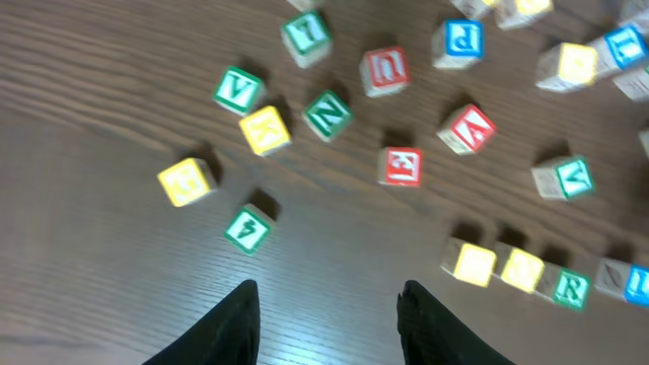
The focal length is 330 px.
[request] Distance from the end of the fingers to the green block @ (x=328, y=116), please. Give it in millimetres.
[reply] around 191 mm
